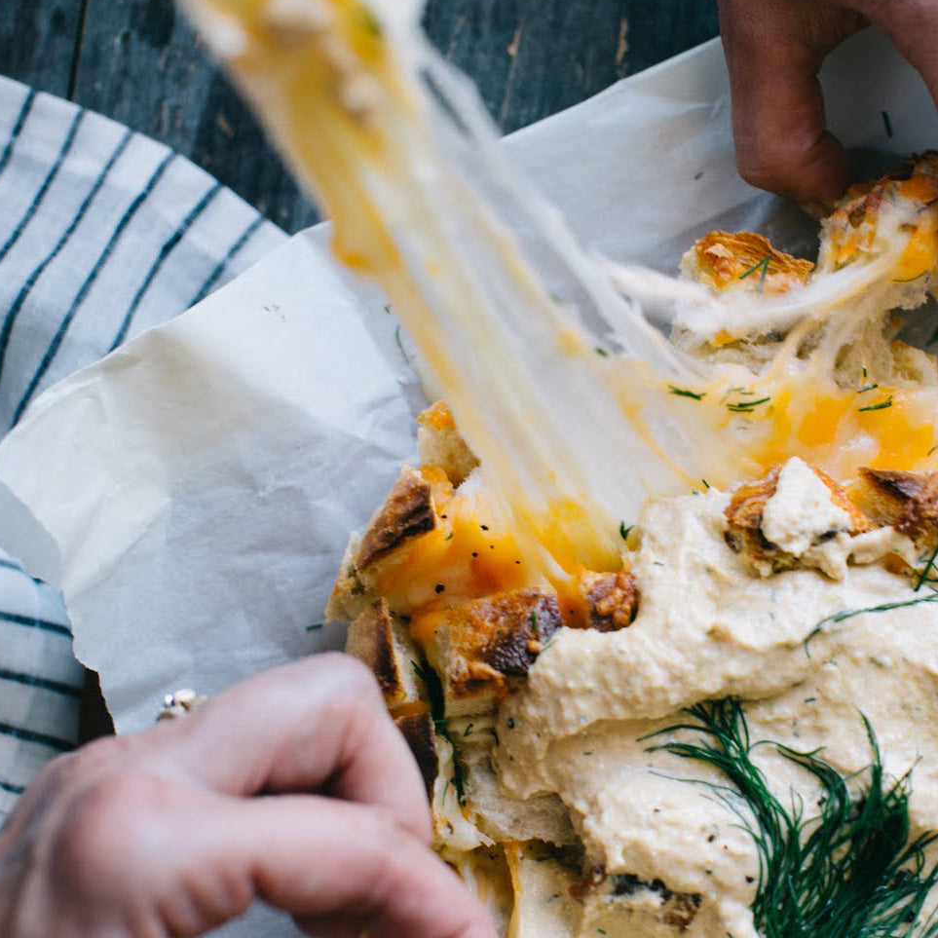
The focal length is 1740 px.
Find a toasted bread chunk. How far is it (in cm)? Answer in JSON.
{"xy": [388, 535], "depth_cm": 33.2}
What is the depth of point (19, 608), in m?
0.385
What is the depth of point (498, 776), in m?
0.336
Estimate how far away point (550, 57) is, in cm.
42.4
